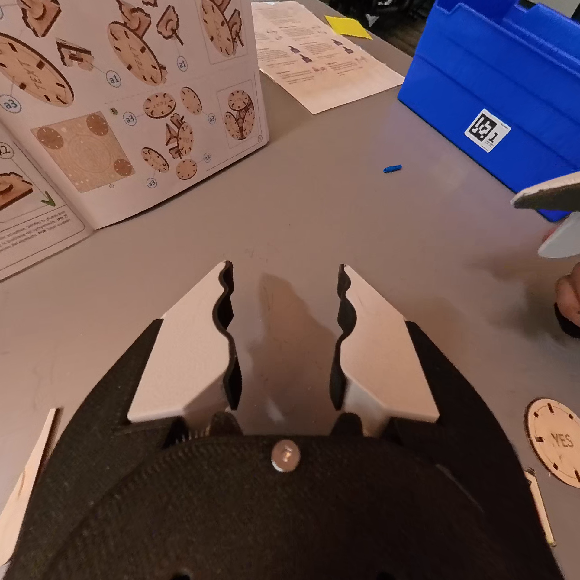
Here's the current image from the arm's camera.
| sensor-to-surface at <162, 108> distance | 170 millimetres. |
| the surface at <397, 361> distance from lens | 75 millimetres. |
| closer to camera (the surface at <140, 157> vs the surface at <212, 210>) | The surface at <140, 157>. |
| range the surface at <194, 37> to the surface at <175, 502> | 246 millimetres. |
| estimated depth of the surface at <194, 37> | 165 millimetres. |
